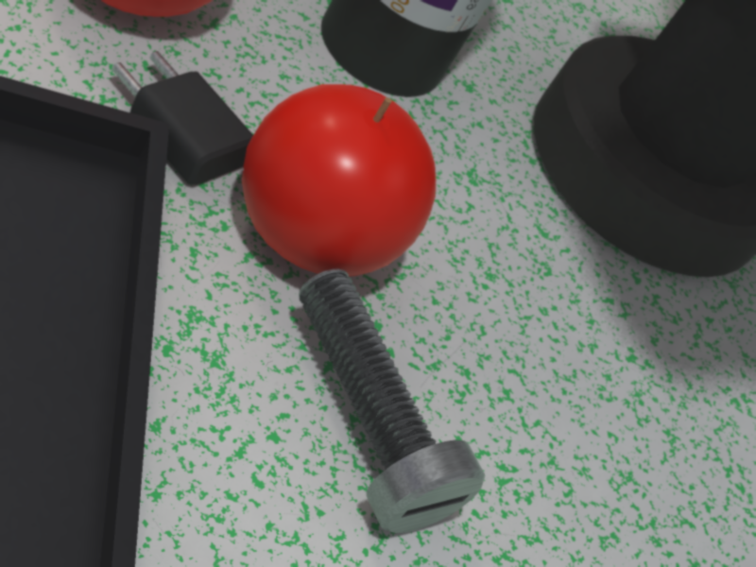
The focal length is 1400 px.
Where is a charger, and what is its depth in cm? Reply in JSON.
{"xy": [191, 122], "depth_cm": 51.9}
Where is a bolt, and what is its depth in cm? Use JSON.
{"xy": [388, 414], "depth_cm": 46.1}
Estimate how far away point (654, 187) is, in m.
0.588
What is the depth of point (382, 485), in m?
0.446
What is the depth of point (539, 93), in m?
0.657
